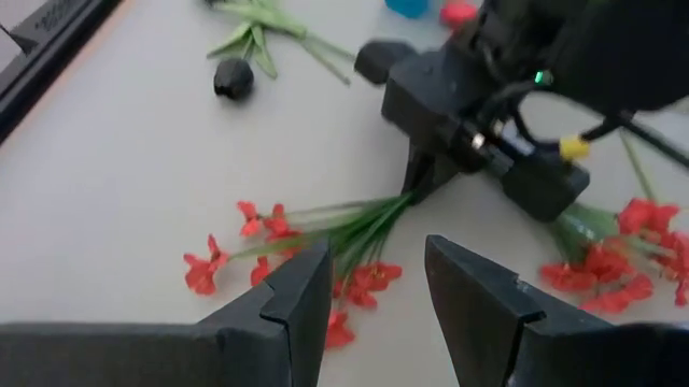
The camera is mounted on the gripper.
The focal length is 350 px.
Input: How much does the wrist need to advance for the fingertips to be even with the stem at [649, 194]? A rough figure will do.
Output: 0.22 m
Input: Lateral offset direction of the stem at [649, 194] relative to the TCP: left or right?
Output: right
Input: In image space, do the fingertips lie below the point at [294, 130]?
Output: yes
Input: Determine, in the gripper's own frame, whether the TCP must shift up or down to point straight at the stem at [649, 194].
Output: down
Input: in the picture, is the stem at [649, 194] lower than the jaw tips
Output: no
